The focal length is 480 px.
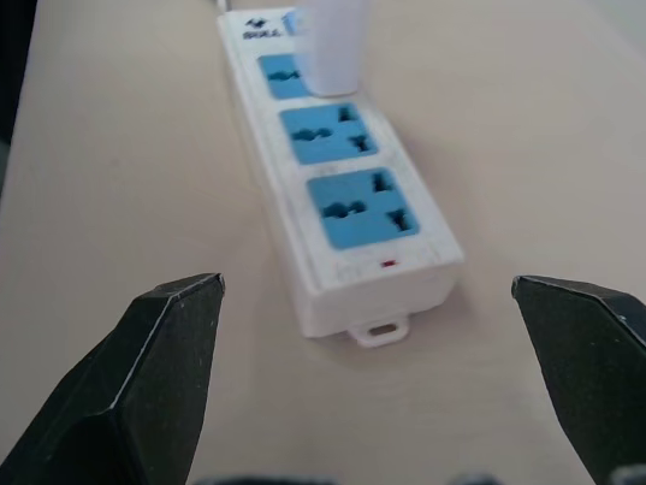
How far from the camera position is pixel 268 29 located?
238 millimetres

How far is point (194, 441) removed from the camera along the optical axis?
0.083 metres

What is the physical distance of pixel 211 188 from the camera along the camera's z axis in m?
0.214

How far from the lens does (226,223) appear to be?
0.203 m

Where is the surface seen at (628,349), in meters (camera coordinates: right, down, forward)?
(0.044, 0.016, 0.067)

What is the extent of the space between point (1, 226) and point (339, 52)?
0.502 feet

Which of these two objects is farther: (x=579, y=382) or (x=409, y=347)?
(x=409, y=347)

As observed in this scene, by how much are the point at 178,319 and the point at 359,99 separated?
157 millimetres

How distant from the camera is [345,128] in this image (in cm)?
19.7

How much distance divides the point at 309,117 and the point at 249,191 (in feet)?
0.144

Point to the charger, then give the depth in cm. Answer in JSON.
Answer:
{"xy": [333, 23], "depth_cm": 18.4}

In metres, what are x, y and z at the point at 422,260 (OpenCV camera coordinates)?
(0.033, 0.006, 0.158)

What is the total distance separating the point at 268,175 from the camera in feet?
0.585

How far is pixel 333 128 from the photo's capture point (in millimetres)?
196

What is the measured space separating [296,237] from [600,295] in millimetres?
101

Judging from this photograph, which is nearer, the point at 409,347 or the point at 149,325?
the point at 149,325

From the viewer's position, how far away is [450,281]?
6.59 inches

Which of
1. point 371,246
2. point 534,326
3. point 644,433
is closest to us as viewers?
point 644,433
